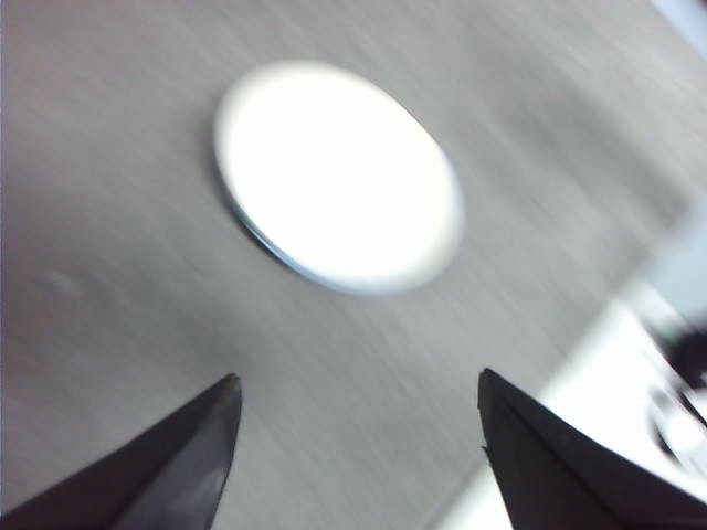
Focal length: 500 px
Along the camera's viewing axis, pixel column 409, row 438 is 37.1cm out.
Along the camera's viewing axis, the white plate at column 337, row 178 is 43.9cm out.
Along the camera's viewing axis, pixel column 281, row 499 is 32.4cm out.
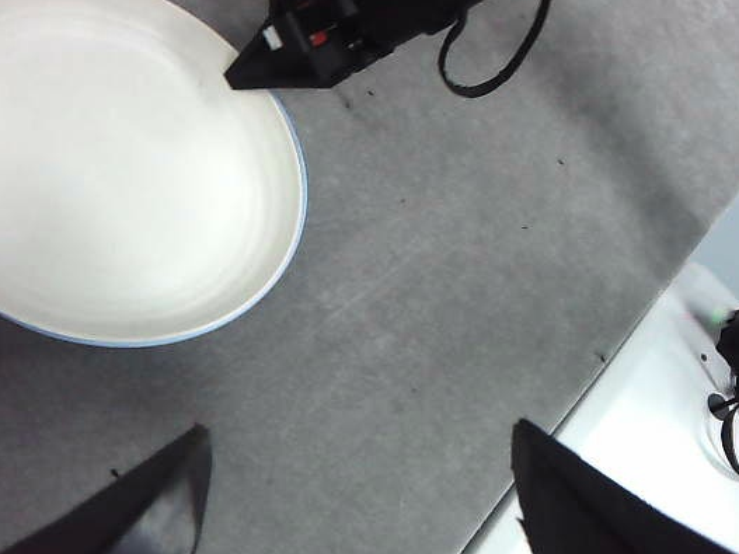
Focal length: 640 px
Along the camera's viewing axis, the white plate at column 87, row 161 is 32.3cm out.
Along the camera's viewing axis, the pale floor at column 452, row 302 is 41.6cm out.
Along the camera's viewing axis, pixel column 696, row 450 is 44.8cm out.
